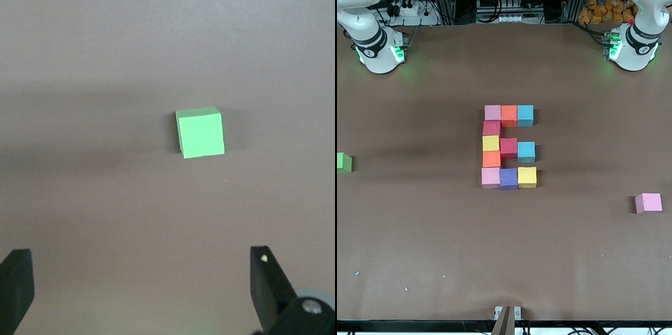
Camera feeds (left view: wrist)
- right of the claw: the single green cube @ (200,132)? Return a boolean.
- true
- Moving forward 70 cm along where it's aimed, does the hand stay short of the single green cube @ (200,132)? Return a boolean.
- false
